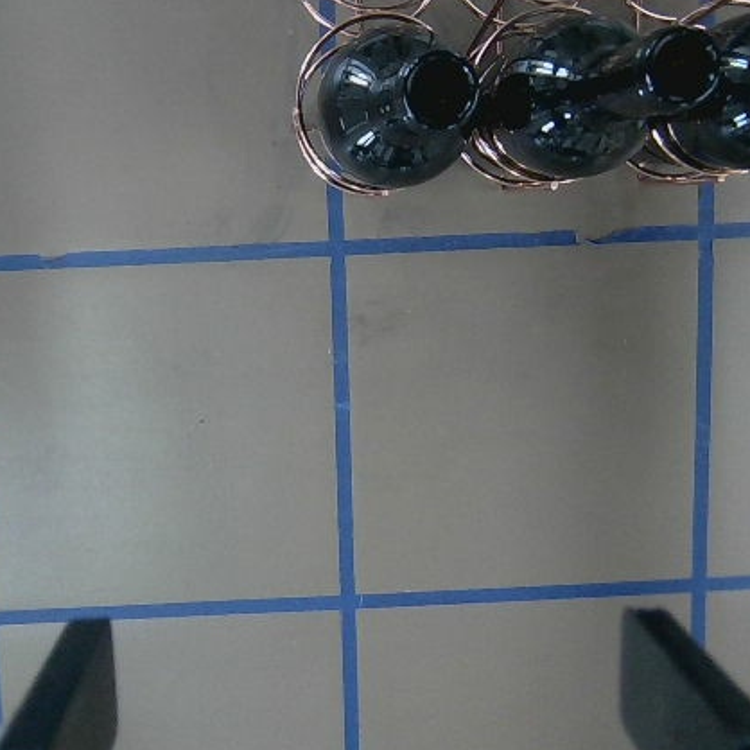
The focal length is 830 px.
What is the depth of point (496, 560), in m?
0.563
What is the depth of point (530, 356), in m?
0.547
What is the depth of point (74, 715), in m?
0.121
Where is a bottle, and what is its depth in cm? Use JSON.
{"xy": [397, 99], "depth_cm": 28.2}
